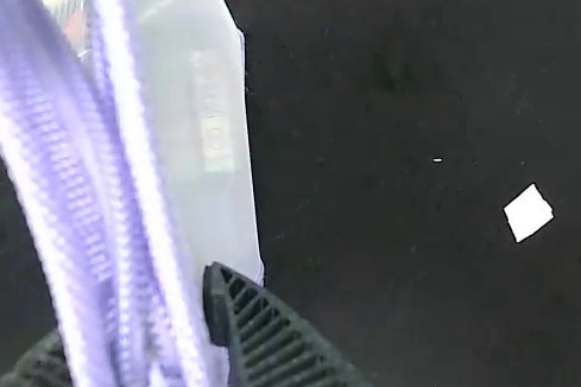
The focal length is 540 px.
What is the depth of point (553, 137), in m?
0.280
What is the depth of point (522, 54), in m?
0.277
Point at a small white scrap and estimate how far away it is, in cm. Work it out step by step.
Pixel: (529, 213)
Opposite edges: (510, 226), (544, 199)
Span in the image = √((544 − 510)² + (226 − 199)²) = 43 px
Real span ≈ 2.3 cm
Depth = focal length × real span ÷ span in the image = 540 × 2.3 ÷ 43 = 28.9 cm
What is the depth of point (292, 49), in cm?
27.1
